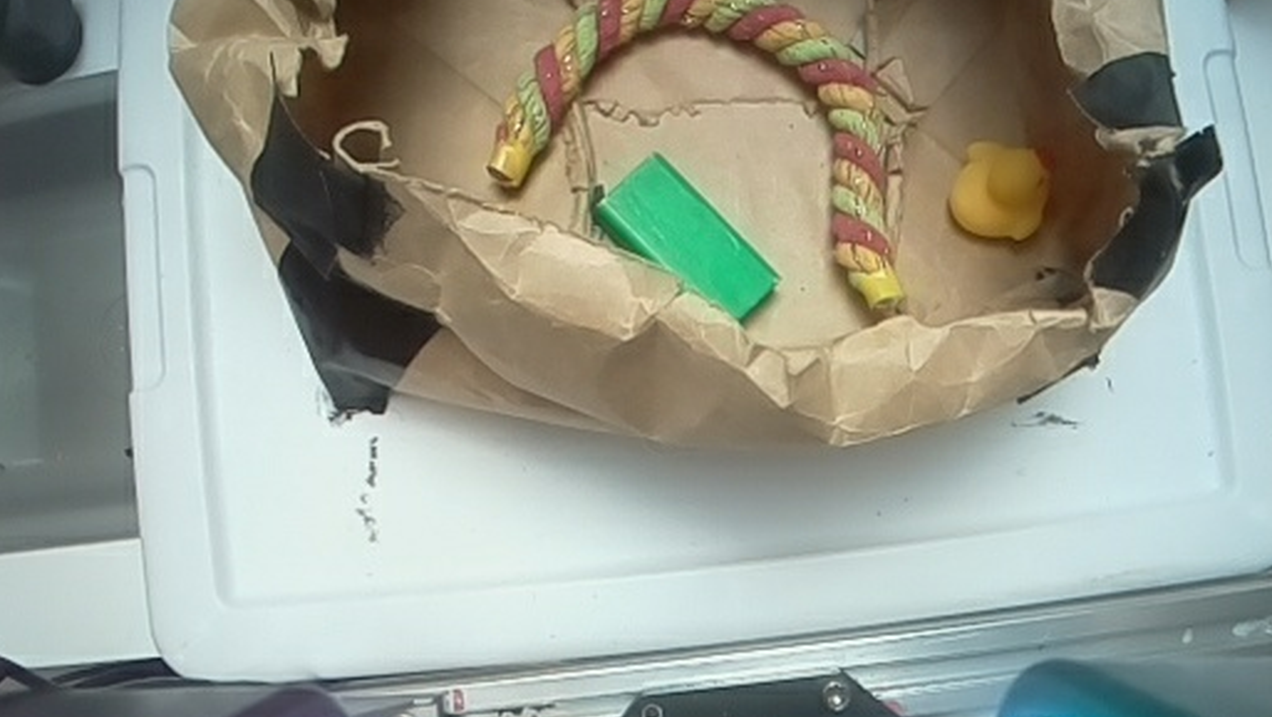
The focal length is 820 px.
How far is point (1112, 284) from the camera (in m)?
0.188
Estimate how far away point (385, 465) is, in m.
0.287
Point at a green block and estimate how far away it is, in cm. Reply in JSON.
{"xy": [685, 241], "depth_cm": 27.3}
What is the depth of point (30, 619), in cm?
29.7
